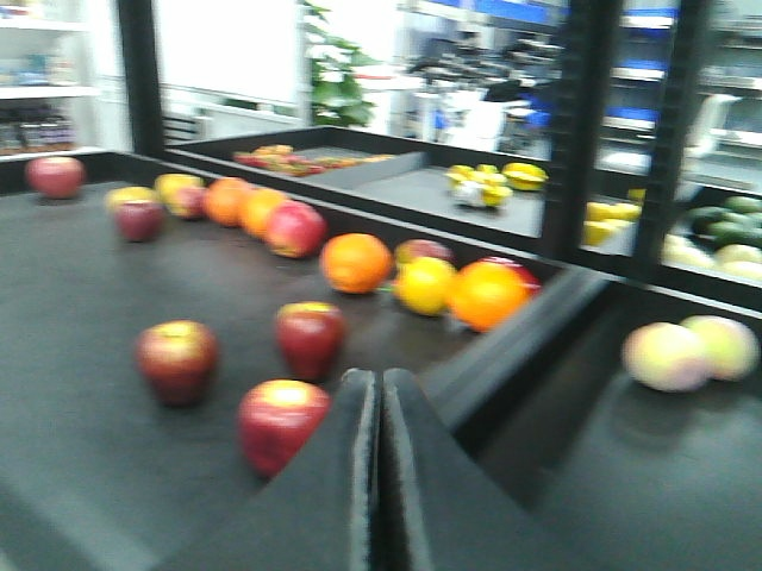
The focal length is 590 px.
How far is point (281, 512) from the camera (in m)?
0.069
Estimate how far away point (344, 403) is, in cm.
10.0
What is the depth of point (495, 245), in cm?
94.3
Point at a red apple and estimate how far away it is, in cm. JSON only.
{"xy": [311, 327], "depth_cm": 61.7}
